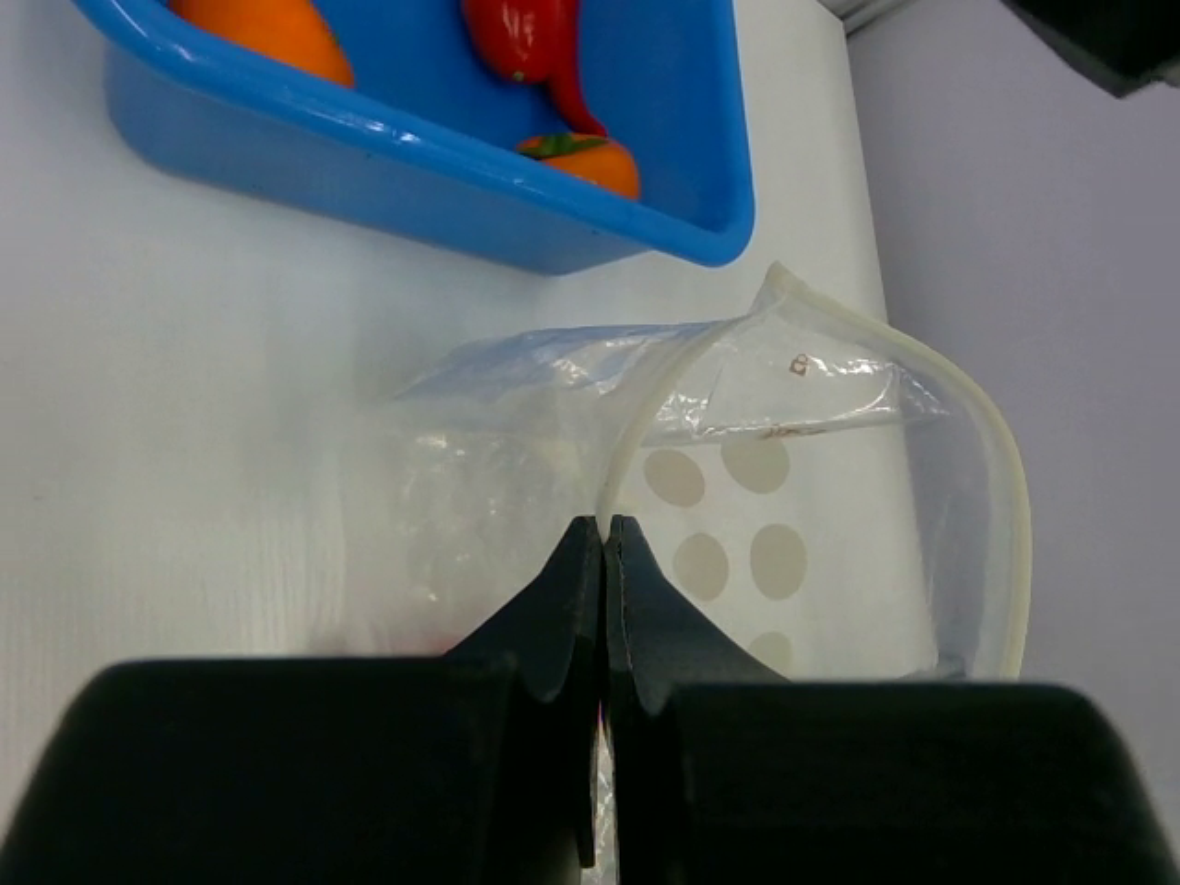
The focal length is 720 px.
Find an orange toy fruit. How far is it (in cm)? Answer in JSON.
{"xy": [600, 161], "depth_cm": 37.7}
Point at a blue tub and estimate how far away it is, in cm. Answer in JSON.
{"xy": [408, 155], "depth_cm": 25.3}
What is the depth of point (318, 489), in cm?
33.2
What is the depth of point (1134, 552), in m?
0.609
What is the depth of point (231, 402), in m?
0.314
